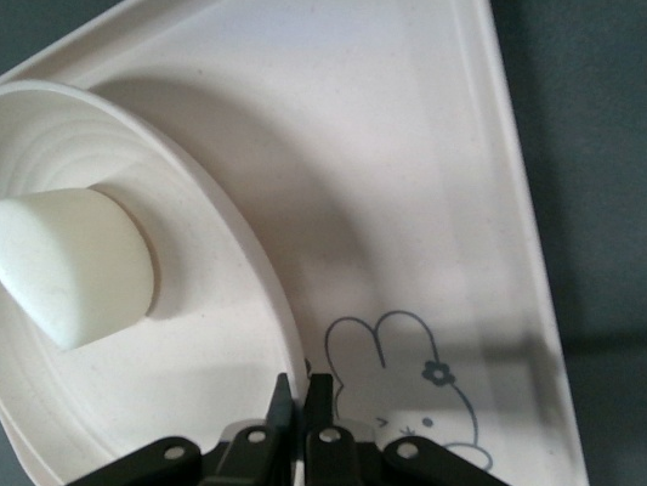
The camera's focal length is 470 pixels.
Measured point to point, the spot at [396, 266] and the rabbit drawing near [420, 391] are 0.046 metres apart.
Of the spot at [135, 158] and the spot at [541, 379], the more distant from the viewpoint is the spot at [135, 158].
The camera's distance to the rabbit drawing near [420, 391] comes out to 0.160 metres.
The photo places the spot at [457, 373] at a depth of 0.153 metres.
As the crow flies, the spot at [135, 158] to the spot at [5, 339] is 0.137 metres.
